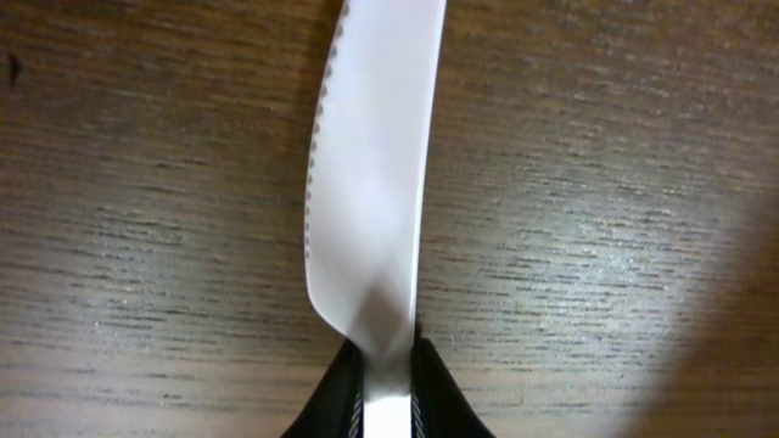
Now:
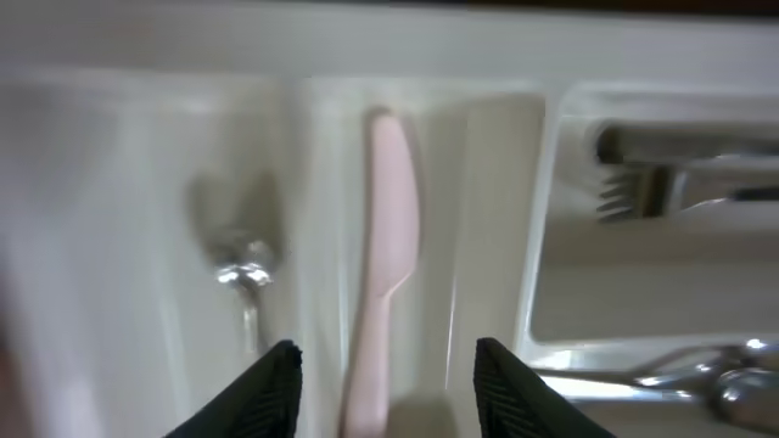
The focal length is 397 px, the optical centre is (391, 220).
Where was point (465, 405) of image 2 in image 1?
out of view
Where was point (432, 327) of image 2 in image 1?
out of view
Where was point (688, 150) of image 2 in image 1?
out of view
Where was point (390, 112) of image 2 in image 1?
out of view
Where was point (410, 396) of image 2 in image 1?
out of view
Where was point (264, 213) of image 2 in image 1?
out of view
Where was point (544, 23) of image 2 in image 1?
out of view
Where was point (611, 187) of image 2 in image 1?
out of view
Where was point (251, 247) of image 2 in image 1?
out of view
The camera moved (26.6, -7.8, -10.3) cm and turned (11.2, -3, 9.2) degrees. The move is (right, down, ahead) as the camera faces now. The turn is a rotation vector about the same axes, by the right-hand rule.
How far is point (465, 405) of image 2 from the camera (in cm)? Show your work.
Match in image 1: out of view, so can't triangulate
Depth ≈ 20.6 cm
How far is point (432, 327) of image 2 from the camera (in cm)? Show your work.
Match in image 1: out of view, so can't triangulate
Depth ≈ 19.6 cm
